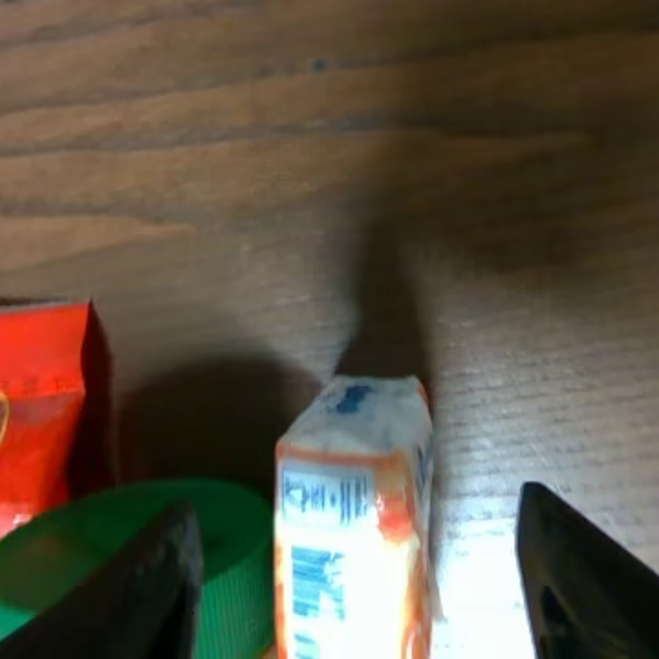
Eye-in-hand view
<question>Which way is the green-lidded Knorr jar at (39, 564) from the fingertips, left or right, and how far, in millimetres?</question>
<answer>Roughly 66 mm left.</answer>
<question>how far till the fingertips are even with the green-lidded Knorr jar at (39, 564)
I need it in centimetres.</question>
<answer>2.3 cm from the fingertips.</answer>
